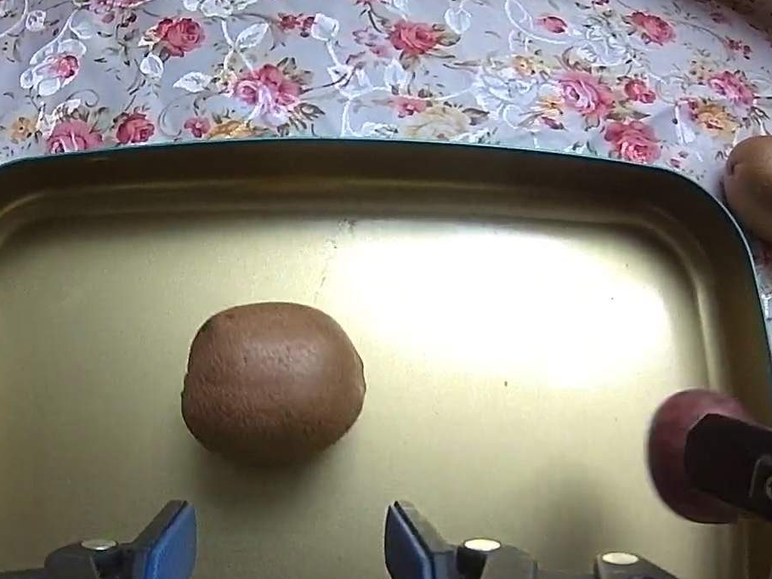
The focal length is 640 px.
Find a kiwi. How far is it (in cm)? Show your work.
Location: (272, 391)
Edge pixels: (186, 369), (363, 399)
Size in pixels = √((363 - 186)² + (399 - 369)²) = 180 px
Physical size ≈ 5.4 cm
Depth = focal length · physical size / size in pixels = 640 · 5.4 / 180 = 19.2 cm
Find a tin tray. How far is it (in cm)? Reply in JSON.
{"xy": [523, 303], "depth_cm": 22.8}
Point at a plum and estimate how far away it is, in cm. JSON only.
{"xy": [678, 414], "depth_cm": 14.8}
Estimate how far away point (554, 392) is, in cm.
22.0
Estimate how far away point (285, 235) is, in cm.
23.5
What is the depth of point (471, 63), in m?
0.257
